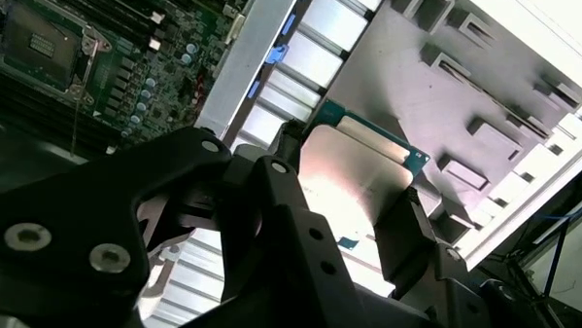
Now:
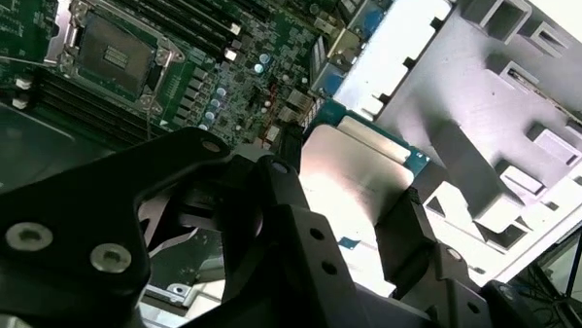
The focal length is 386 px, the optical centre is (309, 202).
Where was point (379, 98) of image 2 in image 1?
[317, 91]
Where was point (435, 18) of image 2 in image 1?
[368, 10]
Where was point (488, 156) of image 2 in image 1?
[430, 150]
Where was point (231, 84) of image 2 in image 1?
[162, 74]
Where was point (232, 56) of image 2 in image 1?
[156, 46]
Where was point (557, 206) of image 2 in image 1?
[505, 203]
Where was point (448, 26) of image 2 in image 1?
[379, 17]
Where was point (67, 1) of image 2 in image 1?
out of view
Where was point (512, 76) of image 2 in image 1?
[444, 68]
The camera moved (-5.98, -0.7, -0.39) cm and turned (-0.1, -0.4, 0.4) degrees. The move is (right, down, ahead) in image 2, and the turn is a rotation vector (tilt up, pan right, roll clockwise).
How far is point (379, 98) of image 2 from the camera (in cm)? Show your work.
Match in image 1: (317, 91)
Lens distortion: small
With the camera's turn undone = (317, 91) rotated by (0.1, 0.4, -0.4) degrees = (319, 90)
Parallax in x = 319 - 379 = -60 px
Pixels from centre = 319 - 309 = 10 px
Depth = (focal length · move right - pixels from centre · move ahead) / parallax = (386 · (-5.98) - 10 · (-0.39)) / (-60) = (-2308.28 - (-3.9)) / (-60) = -2304.38 / (-60) = 38.4 cm
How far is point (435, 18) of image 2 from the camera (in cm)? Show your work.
Match in image 1: (368, 10)
Lens distortion: small
With the camera's turn undone = (368, 10) rotated by (0.1, 0.4, -0.4) degrees = (369, 9)
Parallax in x = 369 - 435 = -66 px
Pixels from centre = 369 - 309 = 60 px
Depth = (focal length · move right - pixels from centre · move ahead) / parallax = (386 · (-5.98) - 60 · (-0.39)) / (-66) = (-2308.28 - (-23.4)) / (-66) = -2284.88 / (-66) = 34.6 cm
